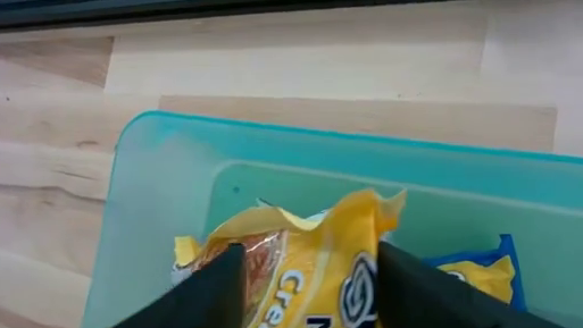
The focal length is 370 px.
Q: Is the green tray located at <164, 202> right of the gripper or left of it?
A: Left.
Q: how far to strafe and how far to raise or lower to aim at the noodle packet located at <311, 321>
A: Left: 0.2 cm, then down: 1.0 cm.
Q: How far to go forward till I'm level with the green tray located at <164, 202>?
A: ~12.6 cm.
